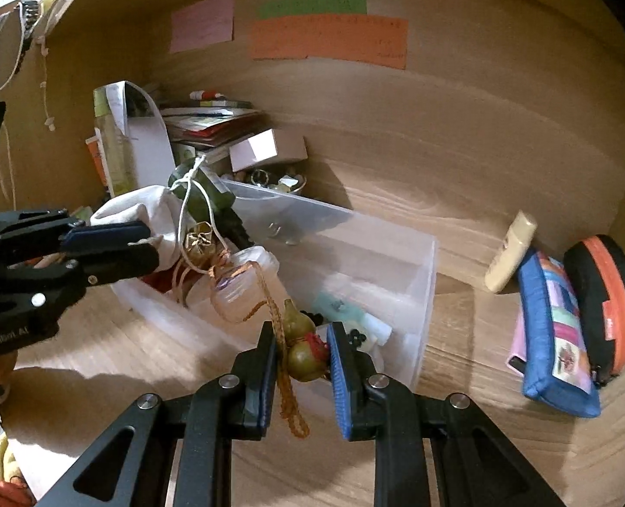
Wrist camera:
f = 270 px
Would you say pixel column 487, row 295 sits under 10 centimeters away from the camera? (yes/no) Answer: no
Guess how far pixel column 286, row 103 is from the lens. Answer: 31.4 centimeters
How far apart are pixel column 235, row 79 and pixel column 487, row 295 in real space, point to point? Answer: 43.8 centimeters
